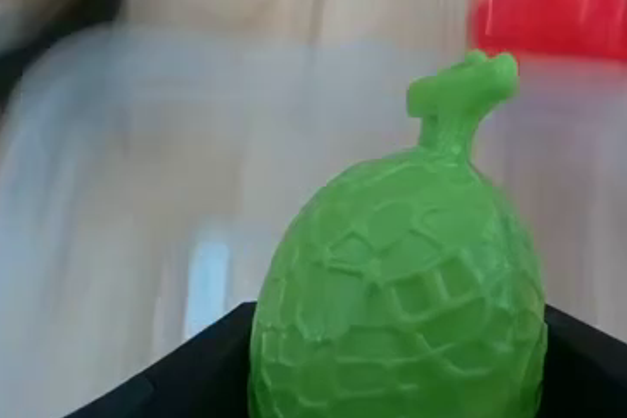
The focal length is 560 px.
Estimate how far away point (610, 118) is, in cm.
22.0
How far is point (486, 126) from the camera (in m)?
0.215
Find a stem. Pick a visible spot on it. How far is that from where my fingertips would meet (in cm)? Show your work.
Where the fingertips would meet: at (383, 325), depth ~ 11.0 cm
Stem: at (451, 109), depth ~ 8.5 cm
Forward = object depth - fingertip depth = 8.5 - 11.0 = -2.5 cm
Right of the fingertips ~ 0.8 cm
Down from the fingertips ~ -3.7 cm
Distance = sqrt(forward**2 + right**2 + down**2) = sqrt((-2.5)**2 + 0.8**2 + (-3.7)**2) = 4.5 cm
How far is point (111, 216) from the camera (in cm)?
19.5
